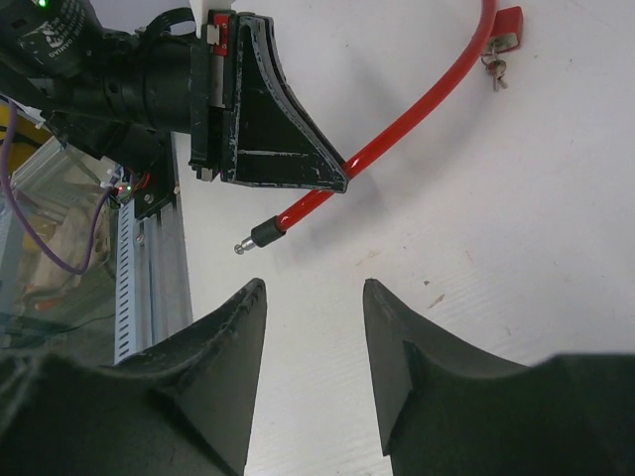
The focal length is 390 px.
Q: From the camera, how far is the point at (262,230)?
A: 30.3 cm.
Q: Camera-to-point at (504,332) range?
A: 25.2 cm.
Q: How far is the point at (47,301) from where the picture was taken?
A: 89.9 cm.
Q: what is distance of the point at (324,362) to the camera
A: 30.9 cm.
Q: What's the range from the camera to the point at (153,287)?
A: 46.1 cm.
